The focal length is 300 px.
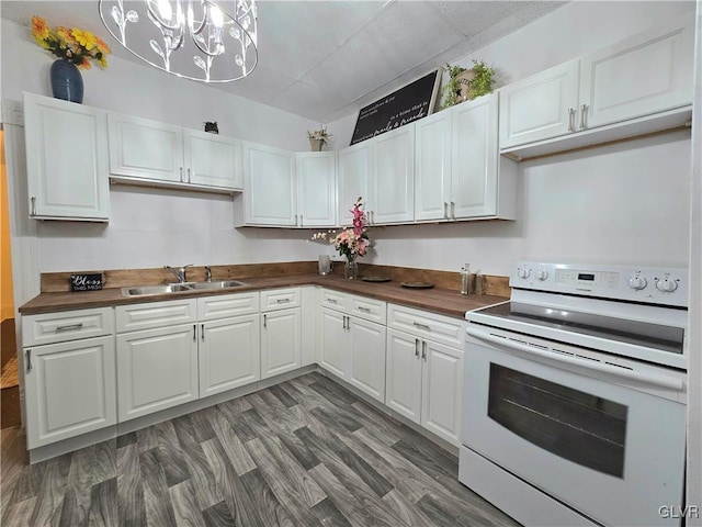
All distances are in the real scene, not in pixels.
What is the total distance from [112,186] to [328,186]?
72.8 inches

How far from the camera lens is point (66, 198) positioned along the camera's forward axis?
2.02 metres

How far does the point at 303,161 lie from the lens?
3.12m

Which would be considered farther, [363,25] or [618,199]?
[363,25]

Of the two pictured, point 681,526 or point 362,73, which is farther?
point 362,73

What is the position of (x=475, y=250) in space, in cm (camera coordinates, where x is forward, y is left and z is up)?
(229, -95, 10)

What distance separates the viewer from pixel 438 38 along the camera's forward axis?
2176 millimetres

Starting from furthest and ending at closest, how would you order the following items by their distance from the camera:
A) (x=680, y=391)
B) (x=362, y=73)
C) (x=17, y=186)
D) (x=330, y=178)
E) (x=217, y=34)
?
(x=330, y=178)
(x=362, y=73)
(x=17, y=186)
(x=217, y=34)
(x=680, y=391)

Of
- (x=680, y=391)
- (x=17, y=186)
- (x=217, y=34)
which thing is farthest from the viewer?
(x=17, y=186)

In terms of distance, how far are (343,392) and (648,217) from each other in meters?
2.36

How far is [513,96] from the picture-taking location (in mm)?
1790

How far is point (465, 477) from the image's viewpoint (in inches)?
63.7

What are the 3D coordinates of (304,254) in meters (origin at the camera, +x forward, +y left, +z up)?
(3.57, 0.55, 0.11)

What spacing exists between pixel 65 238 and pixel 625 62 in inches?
142

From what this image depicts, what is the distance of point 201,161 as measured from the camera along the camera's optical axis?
2.55 meters

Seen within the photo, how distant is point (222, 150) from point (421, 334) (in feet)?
7.47

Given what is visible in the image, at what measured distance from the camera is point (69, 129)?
201 cm

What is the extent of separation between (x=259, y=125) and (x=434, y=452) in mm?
3333

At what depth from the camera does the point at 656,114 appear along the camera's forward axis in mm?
1340

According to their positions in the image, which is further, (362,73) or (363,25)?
(362,73)

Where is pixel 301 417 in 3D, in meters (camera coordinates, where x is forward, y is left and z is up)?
(2.23, 0.37, -1.15)

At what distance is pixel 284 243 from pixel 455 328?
2.22 metres

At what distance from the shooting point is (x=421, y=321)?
1.95 meters
